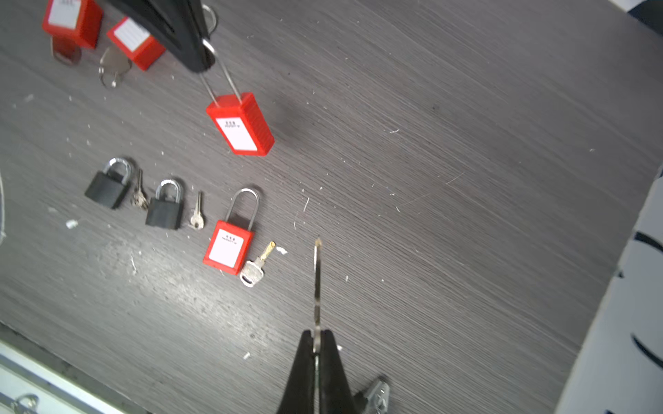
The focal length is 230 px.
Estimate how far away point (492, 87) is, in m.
0.299
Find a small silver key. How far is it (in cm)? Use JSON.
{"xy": [139, 200], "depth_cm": 25.8}
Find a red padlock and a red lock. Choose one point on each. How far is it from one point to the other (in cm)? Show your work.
Red padlock: at (231, 239), depth ~ 24.6 cm
Red lock: at (139, 45), depth ~ 24.9 cm
Gap across the image ~ 21.9 cm
Depth gap = 24.9 - 24.6 = 0.3 cm
Total distance = sqrt(gap across the image**2 + depth gap**2) = sqrt(21.9**2 + 0.3**2) = 21.9 cm
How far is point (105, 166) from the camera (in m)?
0.257
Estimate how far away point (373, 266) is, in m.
0.276
